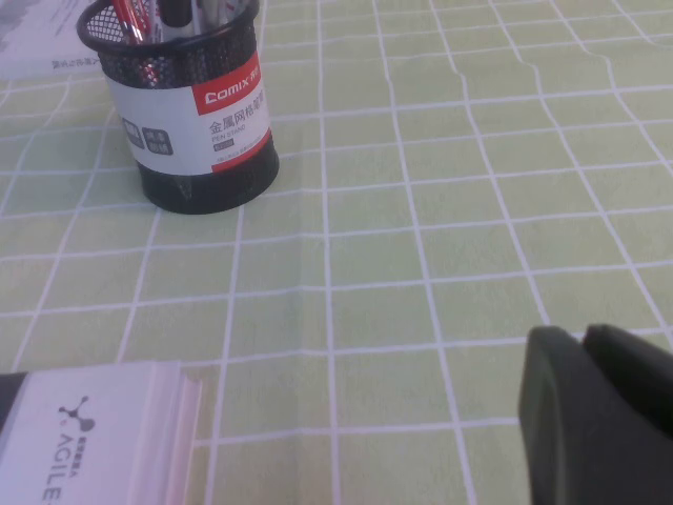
### How much more distant from the viewpoint is the surface at (x=417, y=31) than the surface at (x=246, y=112) (cm)? Leave out the unit.
17.1

### Is the gap between the camera and the surface at (x=235, y=42) smaller than 20 cm? (yes/no)
No.

### Which one's nearer, the surface at (x=464, y=402) or the surface at (x=459, y=194)?
surface at (x=464, y=402)

### please estimate depth for the surface at (x=183, y=249)
Answer in cm. Leave out the unit.
33.4

### How far away from the viewer does the surface at (x=242, y=465) sit (cm)? Leave out the unit.
24.1

### Kindly provide the distance between the surface at (x=417, y=31) and the surface at (x=459, y=194). Answer in cm. Leave out the unit.
21.0

